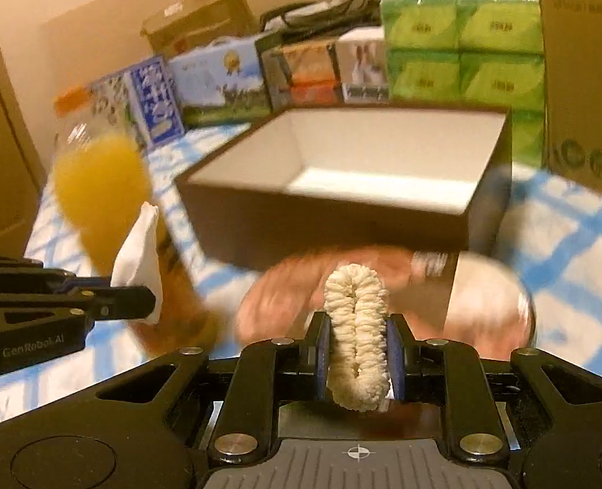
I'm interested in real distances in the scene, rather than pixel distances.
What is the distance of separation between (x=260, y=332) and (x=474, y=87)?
47.5cm

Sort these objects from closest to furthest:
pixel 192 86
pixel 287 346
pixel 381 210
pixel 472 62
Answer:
pixel 287 346
pixel 381 210
pixel 472 62
pixel 192 86

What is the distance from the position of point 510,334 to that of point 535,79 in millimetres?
408

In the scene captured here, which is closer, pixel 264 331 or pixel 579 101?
pixel 264 331

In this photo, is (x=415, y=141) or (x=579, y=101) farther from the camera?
(x=415, y=141)

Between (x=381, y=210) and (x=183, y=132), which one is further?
(x=183, y=132)

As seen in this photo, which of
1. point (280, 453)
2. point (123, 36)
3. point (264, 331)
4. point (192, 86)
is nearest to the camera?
point (280, 453)

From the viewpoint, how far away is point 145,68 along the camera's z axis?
93.6 cm

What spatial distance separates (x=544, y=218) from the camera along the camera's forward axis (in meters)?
0.430

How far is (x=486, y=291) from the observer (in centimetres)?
26.5

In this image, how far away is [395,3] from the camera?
56.2cm

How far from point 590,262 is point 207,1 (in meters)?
1.600

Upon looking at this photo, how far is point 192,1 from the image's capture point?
143.1 cm

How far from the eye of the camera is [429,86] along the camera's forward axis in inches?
23.48

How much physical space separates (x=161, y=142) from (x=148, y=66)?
0.655 ft

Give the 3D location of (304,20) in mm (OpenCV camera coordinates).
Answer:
(-8, -843, 1430)

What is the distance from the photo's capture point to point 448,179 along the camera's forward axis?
0.548 m

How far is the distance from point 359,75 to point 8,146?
166.1 cm

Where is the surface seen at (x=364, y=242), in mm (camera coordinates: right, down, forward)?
(54, -1, 355)

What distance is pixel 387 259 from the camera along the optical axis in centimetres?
32.3

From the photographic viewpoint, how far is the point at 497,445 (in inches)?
2.14

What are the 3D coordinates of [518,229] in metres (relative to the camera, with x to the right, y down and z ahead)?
(0.247, -0.015, 0.430)

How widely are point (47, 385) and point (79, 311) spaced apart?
1.137 feet
